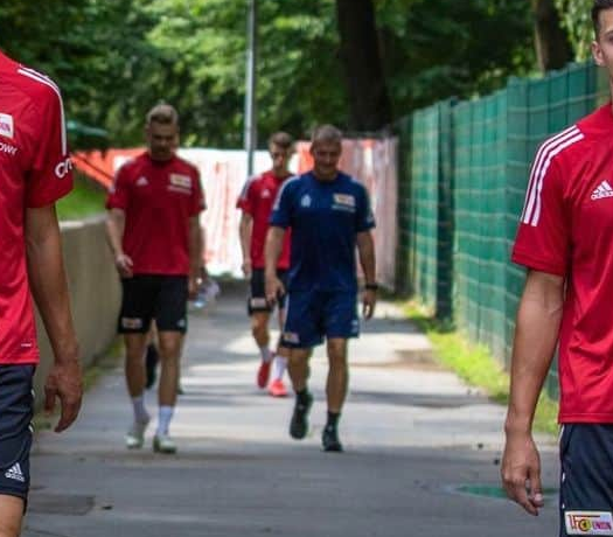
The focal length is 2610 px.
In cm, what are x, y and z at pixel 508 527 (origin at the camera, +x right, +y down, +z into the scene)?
(94, 120, 1211)

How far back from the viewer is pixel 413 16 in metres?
50.1

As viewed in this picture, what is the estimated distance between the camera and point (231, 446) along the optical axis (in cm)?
1594

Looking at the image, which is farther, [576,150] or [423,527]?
[423,527]

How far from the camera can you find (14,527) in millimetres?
5975

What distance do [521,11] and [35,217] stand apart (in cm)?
4469

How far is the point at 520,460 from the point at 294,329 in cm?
1043

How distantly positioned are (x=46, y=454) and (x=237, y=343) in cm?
1151

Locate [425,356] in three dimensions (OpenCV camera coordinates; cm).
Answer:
(114, 84, 2491)

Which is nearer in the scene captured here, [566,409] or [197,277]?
[566,409]

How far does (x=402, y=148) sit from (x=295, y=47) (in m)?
14.5

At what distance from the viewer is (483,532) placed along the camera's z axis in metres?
11.9

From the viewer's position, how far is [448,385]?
2139 centimetres

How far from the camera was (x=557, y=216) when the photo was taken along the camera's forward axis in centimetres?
587

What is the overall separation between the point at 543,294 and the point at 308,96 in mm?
45519

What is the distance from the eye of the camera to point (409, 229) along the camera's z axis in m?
35.1

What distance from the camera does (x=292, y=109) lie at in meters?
51.9

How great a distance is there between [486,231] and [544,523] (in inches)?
500

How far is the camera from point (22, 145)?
603 centimetres

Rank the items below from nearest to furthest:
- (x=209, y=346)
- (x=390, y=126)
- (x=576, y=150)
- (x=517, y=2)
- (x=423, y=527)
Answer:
1. (x=576, y=150)
2. (x=423, y=527)
3. (x=209, y=346)
4. (x=390, y=126)
5. (x=517, y=2)

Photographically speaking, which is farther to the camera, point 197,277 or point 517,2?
point 517,2

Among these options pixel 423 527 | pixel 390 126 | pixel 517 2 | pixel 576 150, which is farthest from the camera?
pixel 517 2

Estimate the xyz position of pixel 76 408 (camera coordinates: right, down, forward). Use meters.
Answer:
(-0.57, 0.35, 6.46)
